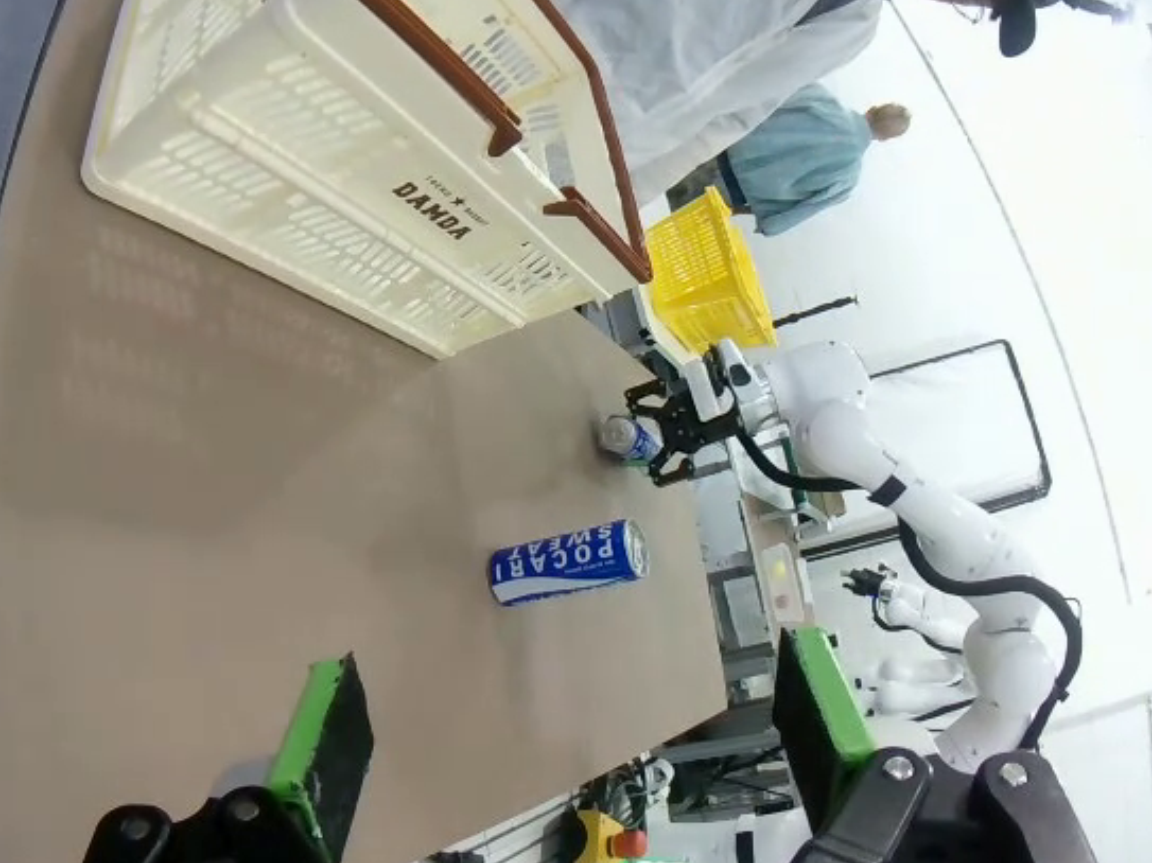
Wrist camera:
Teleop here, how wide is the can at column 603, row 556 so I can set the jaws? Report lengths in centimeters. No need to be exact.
Approximately 5 cm
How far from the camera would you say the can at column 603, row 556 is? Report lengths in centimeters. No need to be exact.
Approximately 61 cm
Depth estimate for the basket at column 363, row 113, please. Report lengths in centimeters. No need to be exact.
Approximately 37 cm
